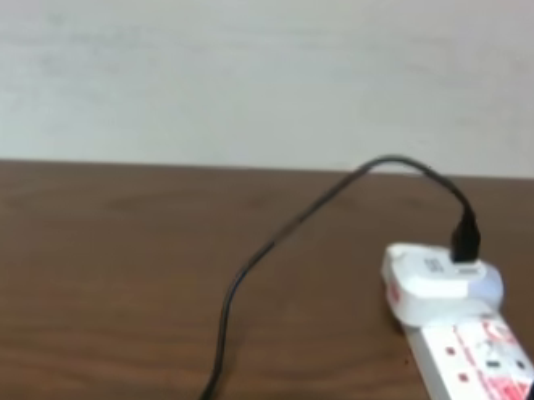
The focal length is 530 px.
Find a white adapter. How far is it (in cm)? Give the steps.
Position in the image: (444, 294)
Opposite edges: (424, 383), (518, 344)
Span in pixels = sqrt((518 - 424)^2 + (383 - 344)^2) = 102 px
Actual span: about 6.7 cm
Distance = focal length * actual span / span in pixels = 530 * 6.7 / 102 = 34.8 cm
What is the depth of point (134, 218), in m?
0.516
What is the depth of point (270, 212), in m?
0.532
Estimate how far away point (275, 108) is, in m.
0.589
